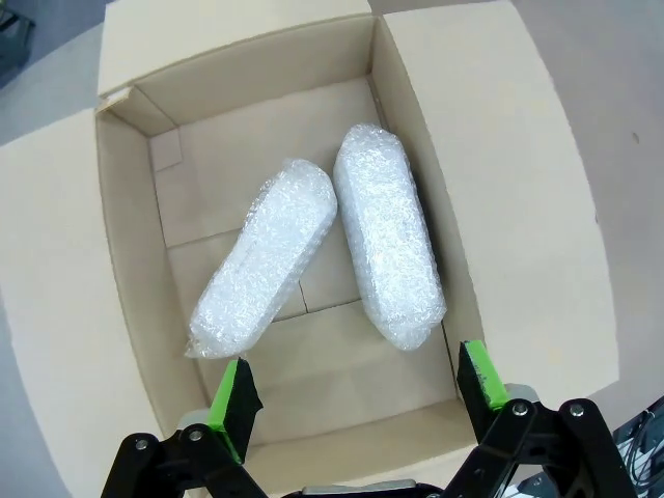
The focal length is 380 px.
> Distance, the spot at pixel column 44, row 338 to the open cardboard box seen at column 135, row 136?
21.0 centimetres
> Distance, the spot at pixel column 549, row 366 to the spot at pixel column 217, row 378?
30.1 centimetres
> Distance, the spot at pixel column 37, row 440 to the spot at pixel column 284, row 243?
47.0 centimetres
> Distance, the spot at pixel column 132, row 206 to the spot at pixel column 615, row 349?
43.4 centimetres
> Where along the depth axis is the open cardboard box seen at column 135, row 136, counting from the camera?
32.6 centimetres
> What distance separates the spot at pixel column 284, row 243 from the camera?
27.7 centimetres
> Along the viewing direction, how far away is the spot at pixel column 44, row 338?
24.2 centimetres
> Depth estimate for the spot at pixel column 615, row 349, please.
24.1 centimetres
